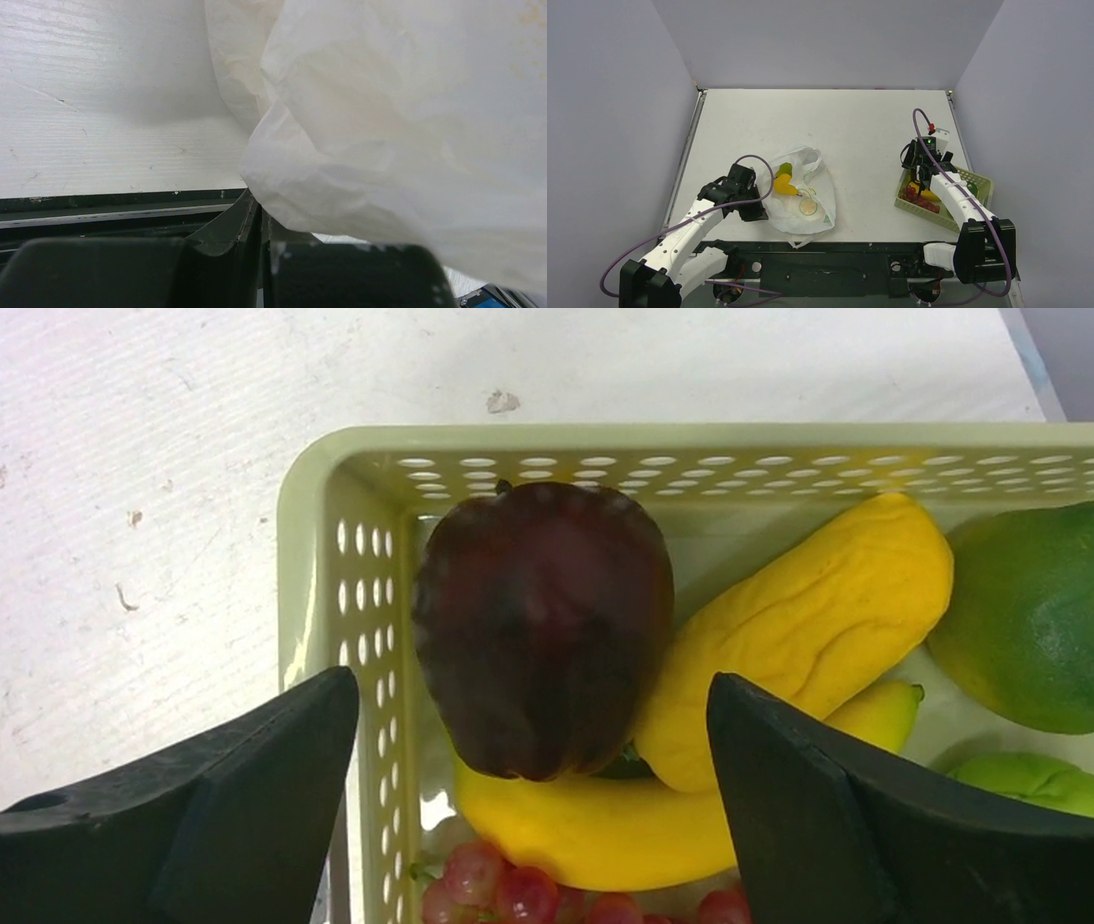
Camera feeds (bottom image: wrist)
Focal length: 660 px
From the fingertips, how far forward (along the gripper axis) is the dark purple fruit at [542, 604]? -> About 2.1 cm
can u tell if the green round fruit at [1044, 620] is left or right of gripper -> Right
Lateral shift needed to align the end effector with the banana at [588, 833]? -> Right 1.7 cm
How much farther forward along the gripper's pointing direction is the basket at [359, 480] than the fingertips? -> About 4.6 cm
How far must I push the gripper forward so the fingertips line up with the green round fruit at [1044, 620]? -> About 3.4 cm
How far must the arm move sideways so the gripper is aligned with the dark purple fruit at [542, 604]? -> Right 0.3 cm
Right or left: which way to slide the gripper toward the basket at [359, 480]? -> Left
